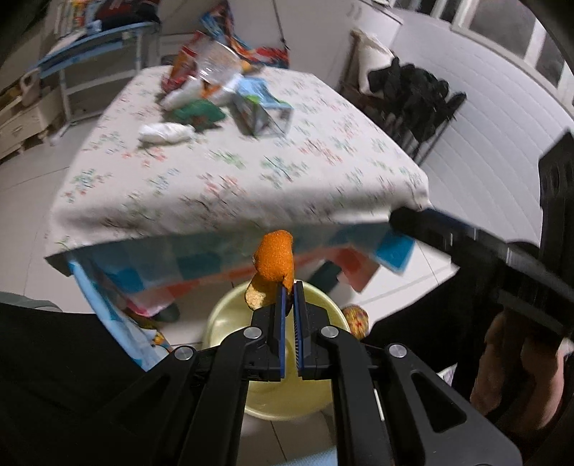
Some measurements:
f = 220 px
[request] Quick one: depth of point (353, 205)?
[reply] 249 millimeters from the camera.
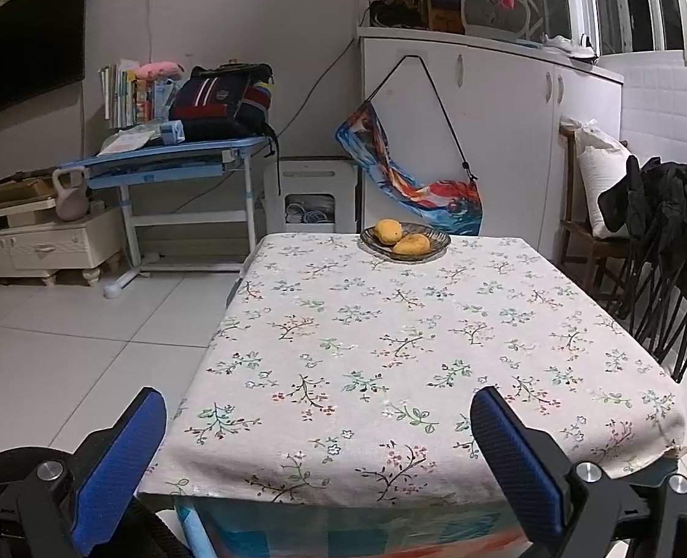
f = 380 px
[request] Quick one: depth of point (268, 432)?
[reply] 260 millimeters from the camera.
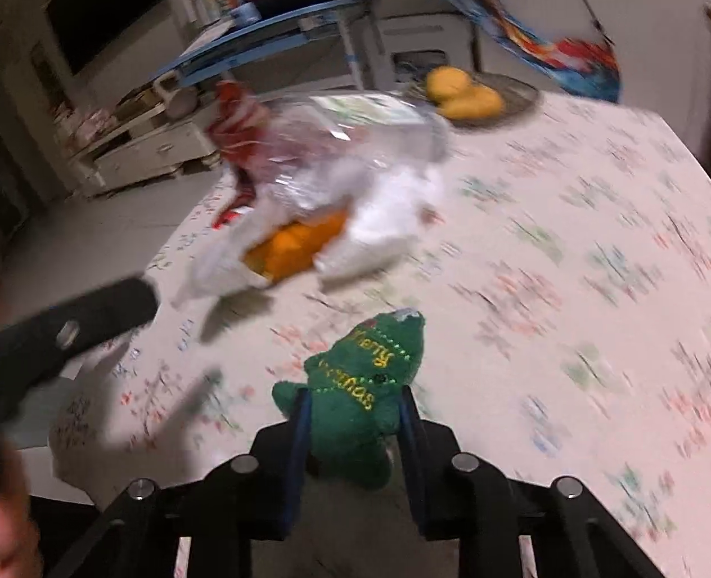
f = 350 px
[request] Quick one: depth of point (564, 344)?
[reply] 135 millimeters from the camera.
